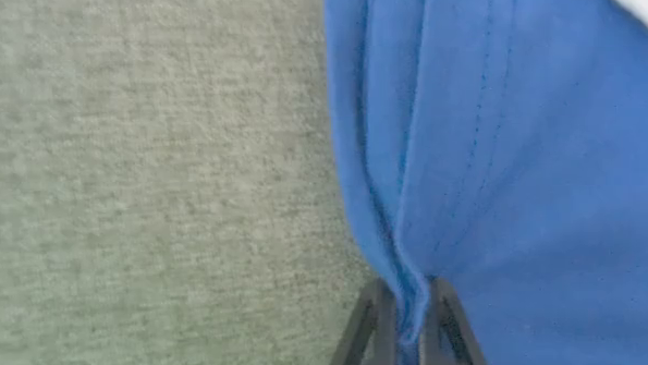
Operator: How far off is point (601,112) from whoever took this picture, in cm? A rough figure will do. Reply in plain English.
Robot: The camera is separated from point (601,112) by 11 centimetres.
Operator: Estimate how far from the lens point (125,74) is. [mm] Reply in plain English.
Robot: Along the camera's viewing axis, point (125,74) is 107 millimetres out.
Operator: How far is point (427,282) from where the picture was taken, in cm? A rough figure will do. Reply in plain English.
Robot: In this image, the depth of point (427,282) is roughly 9 centimetres.
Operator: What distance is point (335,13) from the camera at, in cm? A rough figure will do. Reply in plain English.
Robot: From the lens, point (335,13) is about 11 centimetres away.
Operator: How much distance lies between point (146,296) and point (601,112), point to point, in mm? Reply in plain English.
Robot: In the real scene, point (146,296) and point (601,112) are separated by 97 millimetres, point to point.
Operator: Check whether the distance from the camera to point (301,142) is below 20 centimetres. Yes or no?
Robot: yes
